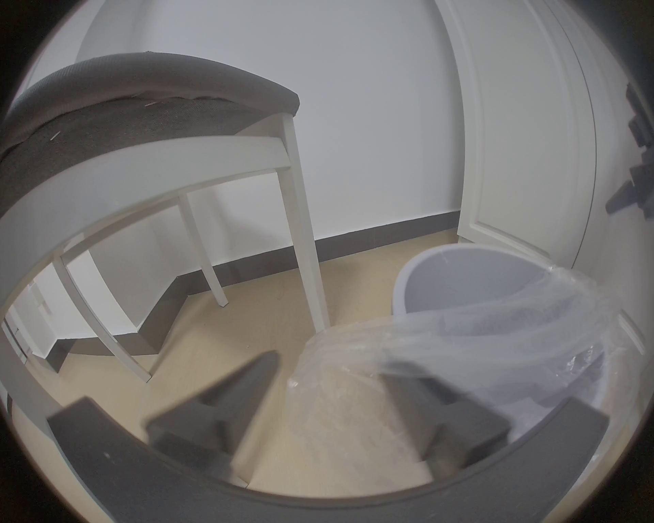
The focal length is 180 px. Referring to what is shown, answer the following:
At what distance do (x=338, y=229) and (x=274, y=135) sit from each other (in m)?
0.482

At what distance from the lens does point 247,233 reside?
570 millimetres

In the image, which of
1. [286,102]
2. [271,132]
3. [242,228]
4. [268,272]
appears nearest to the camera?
[286,102]

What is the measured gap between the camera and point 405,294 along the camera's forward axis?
0.143 metres

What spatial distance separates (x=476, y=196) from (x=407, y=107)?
0.422 m

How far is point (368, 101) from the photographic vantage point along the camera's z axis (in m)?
0.468

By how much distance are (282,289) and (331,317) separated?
0.678 feet

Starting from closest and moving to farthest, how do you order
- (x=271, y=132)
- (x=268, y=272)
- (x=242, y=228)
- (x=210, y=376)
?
(x=271, y=132) < (x=210, y=376) < (x=242, y=228) < (x=268, y=272)

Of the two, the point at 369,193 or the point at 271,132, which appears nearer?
the point at 271,132

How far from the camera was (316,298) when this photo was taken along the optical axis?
1.016 ft

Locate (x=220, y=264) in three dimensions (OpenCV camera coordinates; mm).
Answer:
(-384, 9, 582)

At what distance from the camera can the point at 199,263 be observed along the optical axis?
446 millimetres

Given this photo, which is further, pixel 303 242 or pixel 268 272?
pixel 268 272

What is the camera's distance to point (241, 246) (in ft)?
1.907

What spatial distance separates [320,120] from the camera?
468mm

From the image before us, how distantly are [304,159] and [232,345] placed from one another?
579 millimetres

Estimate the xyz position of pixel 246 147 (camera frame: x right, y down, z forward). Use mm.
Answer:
(-74, -106, 136)

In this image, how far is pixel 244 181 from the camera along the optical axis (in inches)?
19.58

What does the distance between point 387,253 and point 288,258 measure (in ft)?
1.278

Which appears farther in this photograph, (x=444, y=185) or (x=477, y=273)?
(x=444, y=185)

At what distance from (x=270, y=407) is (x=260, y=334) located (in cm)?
19.1

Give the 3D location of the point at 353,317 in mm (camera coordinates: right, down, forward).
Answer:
(69, 140, 430)

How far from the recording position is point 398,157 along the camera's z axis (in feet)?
1.922
